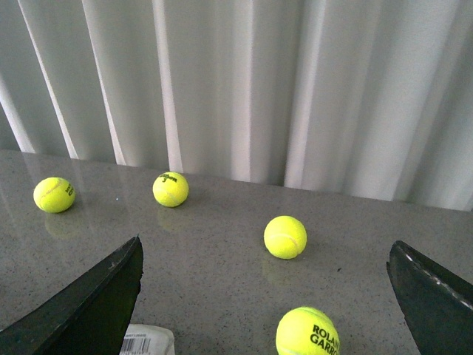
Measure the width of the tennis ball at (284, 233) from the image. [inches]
2.6 inches or so.

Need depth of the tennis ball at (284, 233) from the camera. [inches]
That's 17.5 inches.

